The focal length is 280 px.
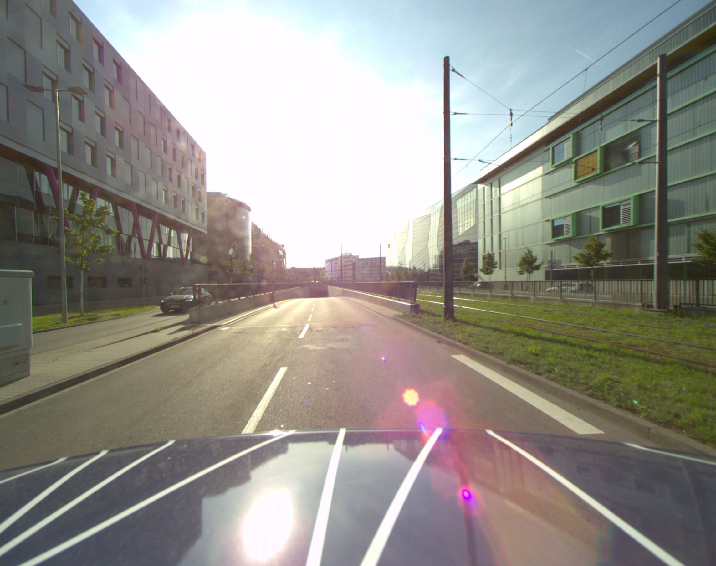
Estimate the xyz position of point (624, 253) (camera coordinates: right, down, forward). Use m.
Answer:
(30.73, -3.41, 34.83)

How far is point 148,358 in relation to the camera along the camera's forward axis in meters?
6.50

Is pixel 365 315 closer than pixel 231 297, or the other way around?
pixel 365 315

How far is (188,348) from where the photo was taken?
774 cm

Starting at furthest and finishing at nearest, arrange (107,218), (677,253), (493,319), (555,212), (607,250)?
(555,212)
(607,250)
(677,253)
(107,218)
(493,319)

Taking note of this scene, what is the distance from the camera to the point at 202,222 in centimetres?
5417

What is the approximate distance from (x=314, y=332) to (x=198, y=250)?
62.1 meters

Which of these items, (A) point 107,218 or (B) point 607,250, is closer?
(A) point 107,218

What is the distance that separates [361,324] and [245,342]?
4.70 meters

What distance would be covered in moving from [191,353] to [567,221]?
52.5m

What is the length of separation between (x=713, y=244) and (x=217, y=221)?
244ft

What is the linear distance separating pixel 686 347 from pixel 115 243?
44621 millimetres

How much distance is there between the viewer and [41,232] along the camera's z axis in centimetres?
2362

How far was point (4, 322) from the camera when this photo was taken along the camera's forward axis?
4155 mm

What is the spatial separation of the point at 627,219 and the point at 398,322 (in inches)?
1654

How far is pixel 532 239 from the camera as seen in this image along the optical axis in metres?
49.2

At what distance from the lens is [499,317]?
12.1 m

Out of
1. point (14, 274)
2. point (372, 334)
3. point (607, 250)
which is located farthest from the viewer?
point (607, 250)

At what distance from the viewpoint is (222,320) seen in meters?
13.6

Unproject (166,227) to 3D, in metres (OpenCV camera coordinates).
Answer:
(-30.62, -8.74, 43.88)

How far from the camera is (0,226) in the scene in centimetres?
1983

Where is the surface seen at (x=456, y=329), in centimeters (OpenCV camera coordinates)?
(305, 147, 908)

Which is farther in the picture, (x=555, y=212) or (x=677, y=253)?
(x=555, y=212)
